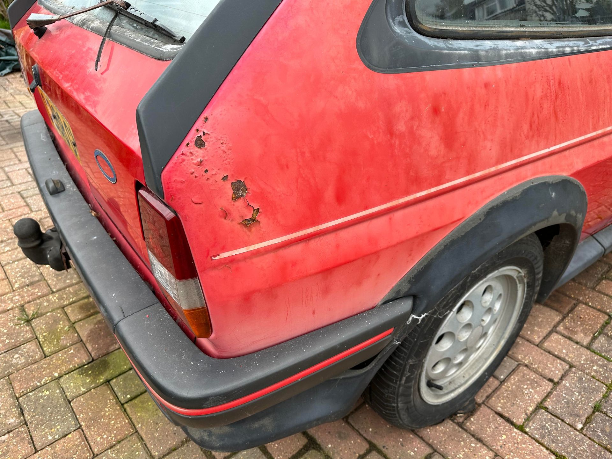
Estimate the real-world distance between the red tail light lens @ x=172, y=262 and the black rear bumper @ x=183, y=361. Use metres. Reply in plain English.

A straight line from the red tail light lens @ x=172, y=262 to the black rear bumper @ x=183, y=361 would be 0.22 m long.

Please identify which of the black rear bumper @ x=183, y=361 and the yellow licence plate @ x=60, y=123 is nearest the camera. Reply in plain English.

Of the black rear bumper @ x=183, y=361 and the yellow licence plate @ x=60, y=123, the shallower in depth is the black rear bumper.

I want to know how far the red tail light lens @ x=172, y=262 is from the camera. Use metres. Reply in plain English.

The camera is separated from the red tail light lens @ x=172, y=262 by 1.19 m.

